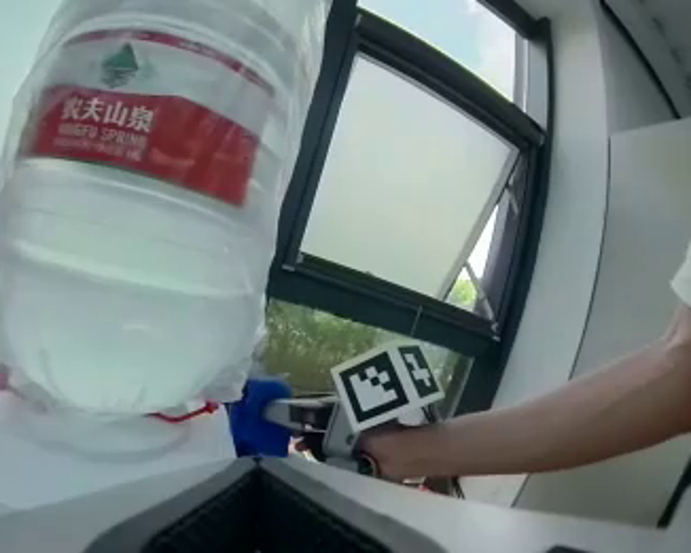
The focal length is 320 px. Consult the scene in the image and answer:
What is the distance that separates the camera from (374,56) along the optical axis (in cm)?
97.8

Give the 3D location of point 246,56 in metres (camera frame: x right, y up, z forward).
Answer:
(-0.060, 0.155, 0.194)

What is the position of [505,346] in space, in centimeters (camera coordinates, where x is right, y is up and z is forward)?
(59.9, -24.6, 116.9)

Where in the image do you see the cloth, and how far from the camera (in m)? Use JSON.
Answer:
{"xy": [259, 412], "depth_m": 0.357}

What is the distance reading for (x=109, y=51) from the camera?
0.485ft

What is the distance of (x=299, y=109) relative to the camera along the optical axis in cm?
26.6

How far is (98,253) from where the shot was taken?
0.155m

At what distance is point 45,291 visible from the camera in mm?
142

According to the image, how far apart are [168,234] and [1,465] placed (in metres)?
0.215

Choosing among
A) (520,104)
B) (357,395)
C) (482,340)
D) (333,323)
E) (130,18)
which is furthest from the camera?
(520,104)

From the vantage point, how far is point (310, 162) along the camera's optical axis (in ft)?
2.757

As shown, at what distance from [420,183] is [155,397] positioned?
113.5 centimetres

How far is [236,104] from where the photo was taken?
19.6 centimetres

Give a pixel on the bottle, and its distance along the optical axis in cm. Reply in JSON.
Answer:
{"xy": [143, 185], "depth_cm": 16.4}

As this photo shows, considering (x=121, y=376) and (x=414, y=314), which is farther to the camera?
(x=414, y=314)

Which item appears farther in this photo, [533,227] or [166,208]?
[533,227]

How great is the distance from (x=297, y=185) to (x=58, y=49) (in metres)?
0.690

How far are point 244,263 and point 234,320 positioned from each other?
0.049 m

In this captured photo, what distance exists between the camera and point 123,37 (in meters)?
0.150
